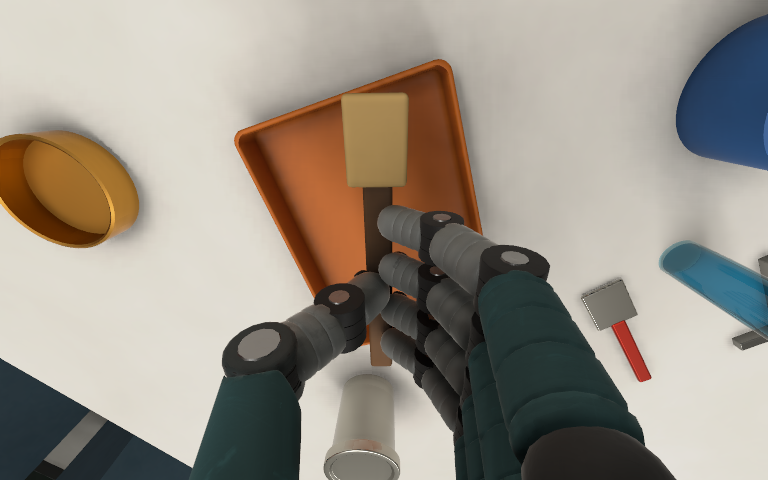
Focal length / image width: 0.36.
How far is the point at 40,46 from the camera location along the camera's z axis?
0.588 ft

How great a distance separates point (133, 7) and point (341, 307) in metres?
0.212

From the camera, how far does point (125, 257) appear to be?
24.6 cm

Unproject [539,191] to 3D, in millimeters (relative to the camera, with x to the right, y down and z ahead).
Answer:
(112, -35, 211)

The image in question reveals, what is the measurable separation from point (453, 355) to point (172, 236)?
237 millimetres

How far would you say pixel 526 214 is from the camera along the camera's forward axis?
0.719 ft

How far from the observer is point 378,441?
0.799 feet

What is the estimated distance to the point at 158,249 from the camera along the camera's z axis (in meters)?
0.241

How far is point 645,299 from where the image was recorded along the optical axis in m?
0.250

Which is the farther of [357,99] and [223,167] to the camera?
[223,167]

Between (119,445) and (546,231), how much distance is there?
171.3cm

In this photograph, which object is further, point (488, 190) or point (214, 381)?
point (214, 381)

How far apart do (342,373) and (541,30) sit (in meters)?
0.318

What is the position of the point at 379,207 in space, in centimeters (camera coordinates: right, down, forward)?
(-0.2, -1.4, 13.0)

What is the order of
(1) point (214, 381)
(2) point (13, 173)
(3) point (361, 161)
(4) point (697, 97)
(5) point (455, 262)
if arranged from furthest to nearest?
(1) point (214, 381), (2) point (13, 173), (4) point (697, 97), (3) point (361, 161), (5) point (455, 262)

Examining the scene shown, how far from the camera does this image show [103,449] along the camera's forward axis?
124.7 cm

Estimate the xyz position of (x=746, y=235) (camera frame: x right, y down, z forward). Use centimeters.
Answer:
(27.3, -0.3, 22.2)

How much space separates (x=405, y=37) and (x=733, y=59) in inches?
6.90

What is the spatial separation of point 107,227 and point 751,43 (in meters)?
0.423

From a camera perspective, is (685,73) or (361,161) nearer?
(361,161)

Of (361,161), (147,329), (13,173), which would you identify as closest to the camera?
(361,161)

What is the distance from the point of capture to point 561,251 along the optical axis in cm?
23.2

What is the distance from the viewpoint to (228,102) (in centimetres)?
19.0
